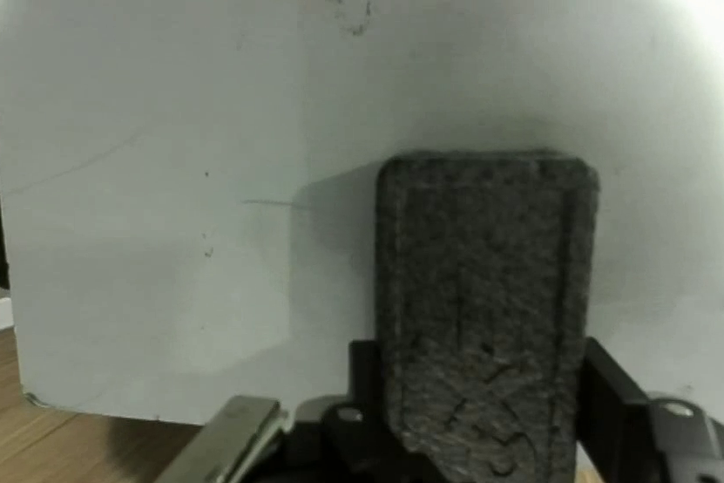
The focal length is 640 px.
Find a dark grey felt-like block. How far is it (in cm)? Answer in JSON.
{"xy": [484, 232], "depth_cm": 14.2}
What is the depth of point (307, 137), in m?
0.174
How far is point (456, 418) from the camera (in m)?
0.149
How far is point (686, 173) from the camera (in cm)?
15.8
